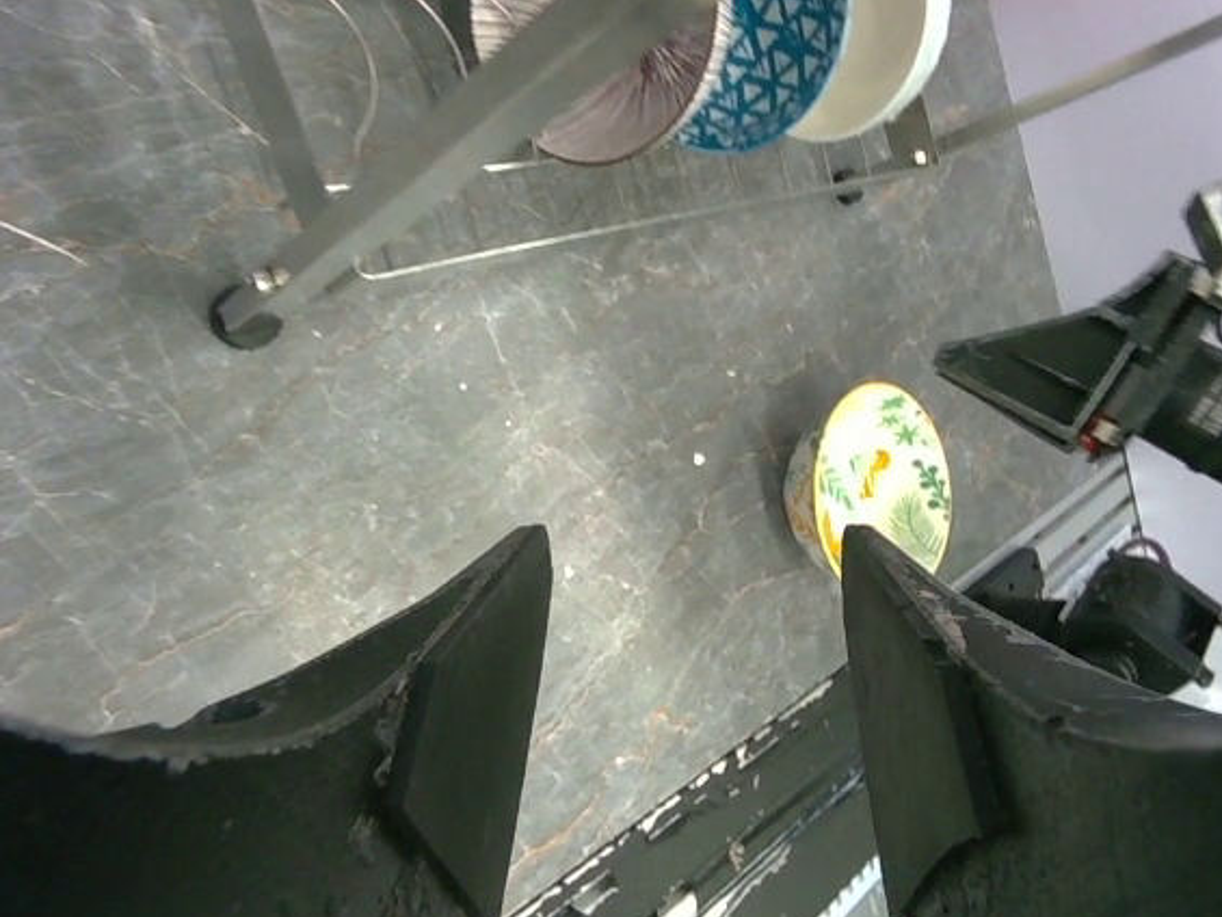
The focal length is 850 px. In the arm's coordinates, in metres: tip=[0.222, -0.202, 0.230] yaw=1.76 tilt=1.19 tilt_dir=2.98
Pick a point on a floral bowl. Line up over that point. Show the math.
Floral bowl: pixel (872, 470)
Where the gripper would land: (308, 560)
Gap right in the picture ≈ 0.314 m
Gap up in the picture ≈ 0.058 m
Picture right, in the arm's axes = (cos(yaw), sin(yaw)) = (cos(1.76), sin(1.76)) = (-0.188, 0.982)
Picture up, in the arm's axes = (-sin(yaw), cos(yaw)) = (-0.982, -0.188)
Move = gap right * picture right + gap up * picture up = 0.314 * (-0.188, 0.982) + 0.058 * (-0.982, -0.188) = (-0.116, 0.297) m
New position = tip + move = (0.222, -0.202) + (-0.116, 0.297) = (0.106, 0.095) m
Length of the move = sqrt((-0.116)^2 + 0.297^2) = 0.319 m
Lined up to begin with (within 0.02 m)? 0.319 >= 0.02, so no
